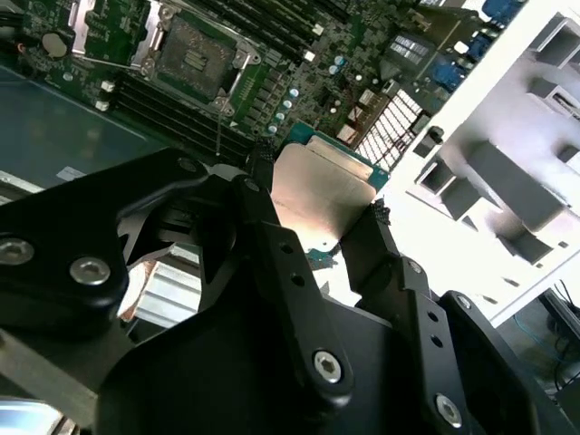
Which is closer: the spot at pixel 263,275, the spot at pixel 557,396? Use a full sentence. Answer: When the spot at pixel 263,275 and the spot at pixel 557,396 are compared by distance to the camera, the closer is the spot at pixel 263,275.
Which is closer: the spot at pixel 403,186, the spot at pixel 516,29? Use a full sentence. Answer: When the spot at pixel 403,186 and the spot at pixel 516,29 are compared by distance to the camera, the closer is the spot at pixel 516,29.
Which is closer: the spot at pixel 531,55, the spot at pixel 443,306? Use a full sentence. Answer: When the spot at pixel 531,55 and the spot at pixel 443,306 are compared by distance to the camera, the closer is the spot at pixel 443,306.
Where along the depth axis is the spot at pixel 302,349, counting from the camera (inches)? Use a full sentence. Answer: The spot at pixel 302,349 appears at a camera distance of 2.5 inches.
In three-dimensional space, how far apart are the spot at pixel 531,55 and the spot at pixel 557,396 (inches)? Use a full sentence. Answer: The estimated distance from the spot at pixel 557,396 to the spot at pixel 531,55 is 100.1 inches.
